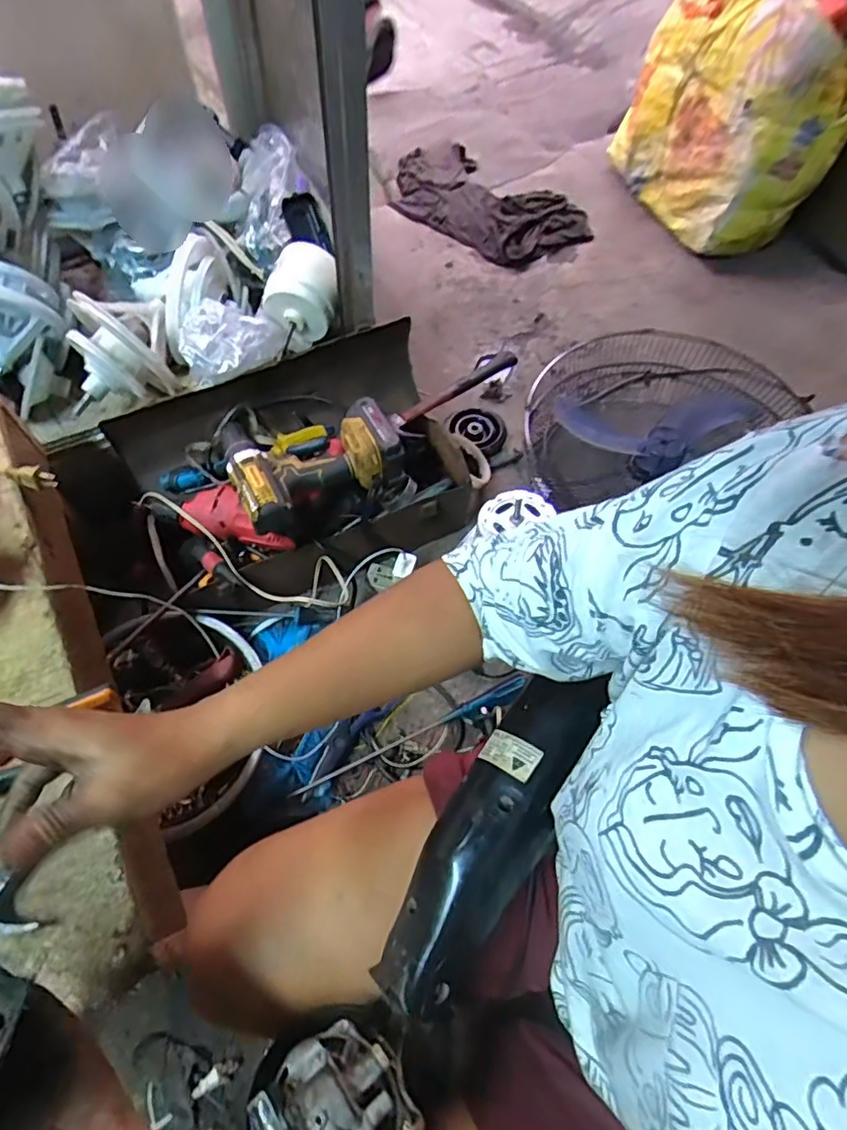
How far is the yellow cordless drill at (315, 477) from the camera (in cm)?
78.8
